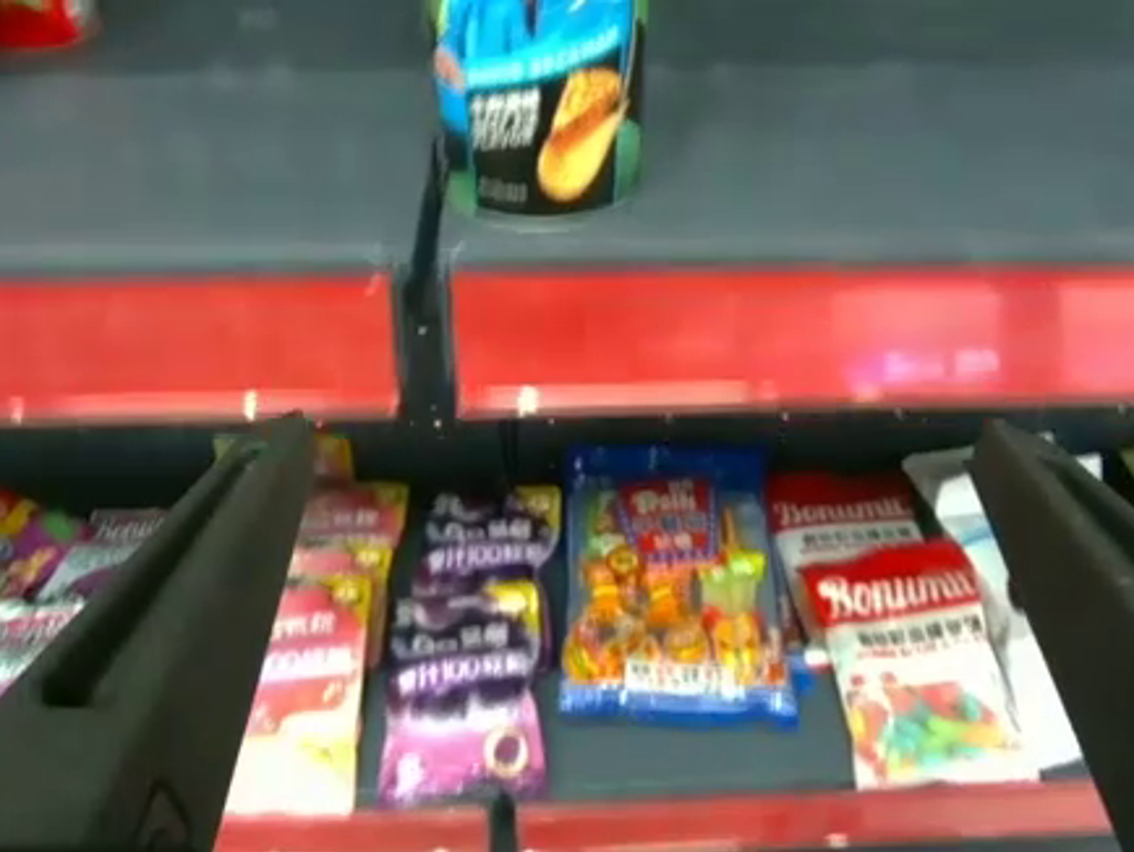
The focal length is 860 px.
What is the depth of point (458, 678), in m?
0.594
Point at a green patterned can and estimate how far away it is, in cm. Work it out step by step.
Position in the image: (542, 105)
Endpoints: (440, 107), (638, 107)
Apparent span = 638 - 440 = 198 px
Actual span ≈ 5.7 cm
Depth = focal length · actual span / apparent span = 860 · 5.7 / 198 = 24.8 cm
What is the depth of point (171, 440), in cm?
70.8
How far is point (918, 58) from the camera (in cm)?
35.6
